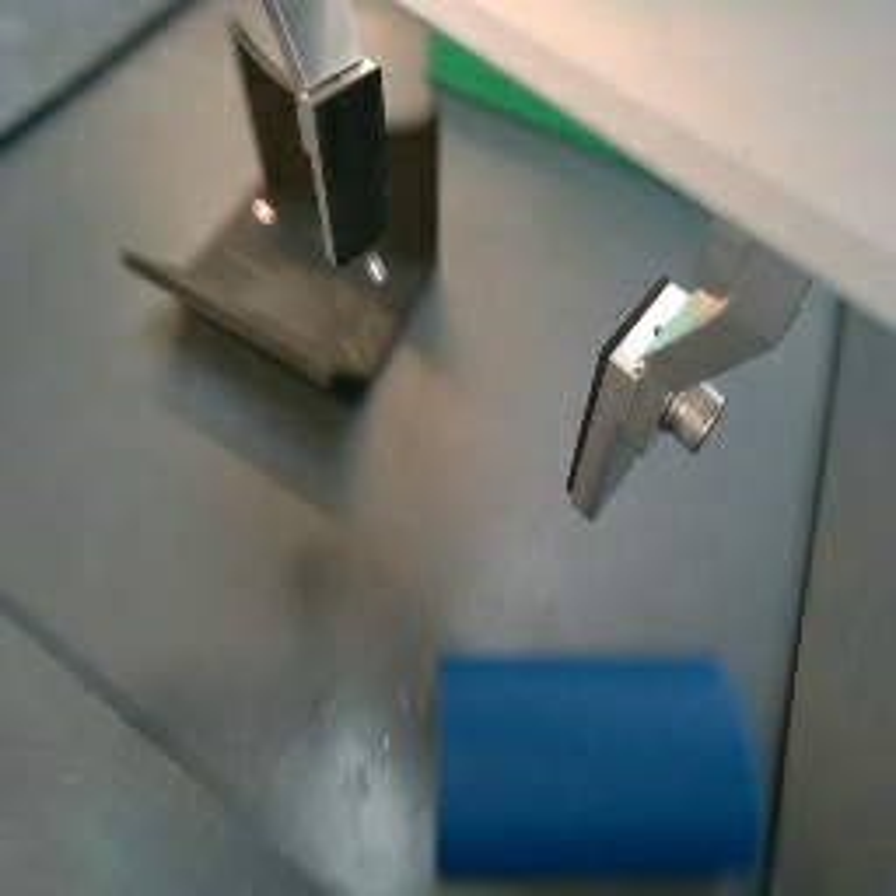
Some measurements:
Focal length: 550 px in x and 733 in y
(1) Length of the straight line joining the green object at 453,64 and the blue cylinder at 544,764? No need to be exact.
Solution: About 34 centimeters.
